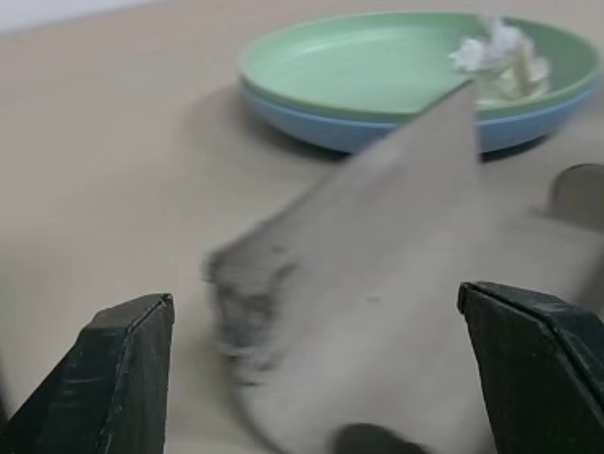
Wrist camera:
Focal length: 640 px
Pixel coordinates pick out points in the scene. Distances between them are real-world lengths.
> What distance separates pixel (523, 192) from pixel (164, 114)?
around 7.8 inches
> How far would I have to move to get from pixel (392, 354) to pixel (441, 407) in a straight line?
around 0.9 inches
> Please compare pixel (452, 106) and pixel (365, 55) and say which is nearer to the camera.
pixel (452, 106)
